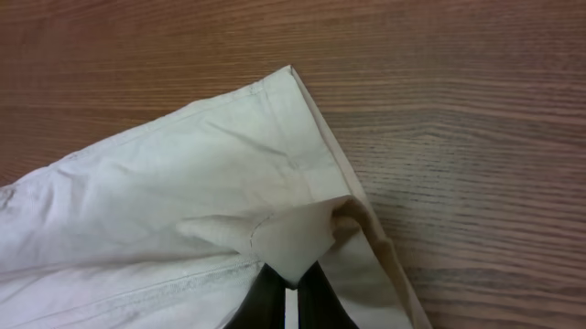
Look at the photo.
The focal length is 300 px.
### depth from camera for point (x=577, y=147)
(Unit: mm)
Roughly 177mm

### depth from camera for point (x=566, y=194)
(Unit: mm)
Roughly 174mm

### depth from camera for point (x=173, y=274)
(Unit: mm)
Roughly 234mm

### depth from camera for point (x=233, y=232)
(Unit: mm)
Roughly 229mm

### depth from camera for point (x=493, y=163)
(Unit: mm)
Roughly 189mm

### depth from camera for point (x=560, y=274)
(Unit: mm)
Roughly 167mm

